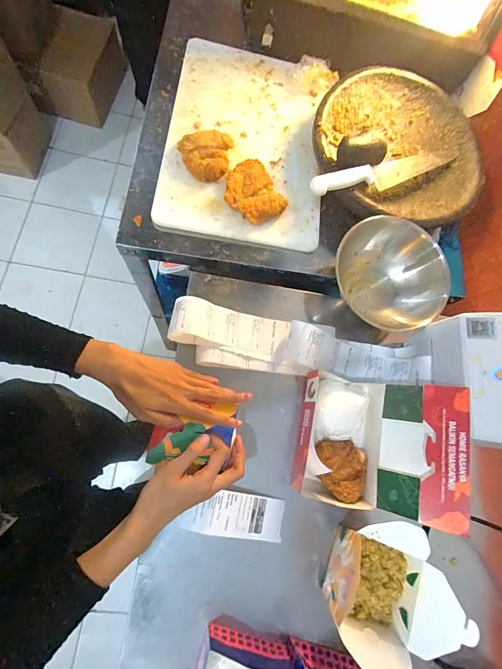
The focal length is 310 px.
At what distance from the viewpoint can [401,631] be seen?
15.47 inches

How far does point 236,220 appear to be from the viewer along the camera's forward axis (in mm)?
556

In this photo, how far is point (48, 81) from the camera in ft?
4.26

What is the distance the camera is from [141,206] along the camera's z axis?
0.54m

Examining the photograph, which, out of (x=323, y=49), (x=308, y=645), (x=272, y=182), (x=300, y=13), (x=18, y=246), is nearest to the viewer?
(x=308, y=645)

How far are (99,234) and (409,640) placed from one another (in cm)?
158.3

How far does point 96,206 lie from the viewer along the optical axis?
1438mm

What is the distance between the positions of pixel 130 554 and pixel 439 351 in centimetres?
46.6

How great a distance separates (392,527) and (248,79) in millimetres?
833

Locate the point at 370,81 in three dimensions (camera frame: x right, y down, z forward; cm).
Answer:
(23.7, -50.2, 62.2)

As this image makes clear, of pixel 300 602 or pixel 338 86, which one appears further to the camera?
pixel 338 86

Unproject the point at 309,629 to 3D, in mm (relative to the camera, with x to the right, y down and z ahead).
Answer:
(80, 405, 427)

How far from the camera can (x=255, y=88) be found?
2.110 feet

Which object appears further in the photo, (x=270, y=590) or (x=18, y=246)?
(x=18, y=246)

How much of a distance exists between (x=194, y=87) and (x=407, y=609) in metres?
0.92

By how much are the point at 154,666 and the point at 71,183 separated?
1679mm

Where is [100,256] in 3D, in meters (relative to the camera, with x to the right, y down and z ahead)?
(-0.670, -0.345, 1.390)

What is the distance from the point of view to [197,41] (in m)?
0.66

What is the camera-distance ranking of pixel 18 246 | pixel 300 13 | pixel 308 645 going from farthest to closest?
pixel 18 246 → pixel 300 13 → pixel 308 645

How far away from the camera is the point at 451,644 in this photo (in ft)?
1.18

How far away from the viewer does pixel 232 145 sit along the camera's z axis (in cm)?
57.8

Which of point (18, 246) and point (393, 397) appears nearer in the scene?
point (393, 397)

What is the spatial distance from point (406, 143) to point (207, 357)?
587mm
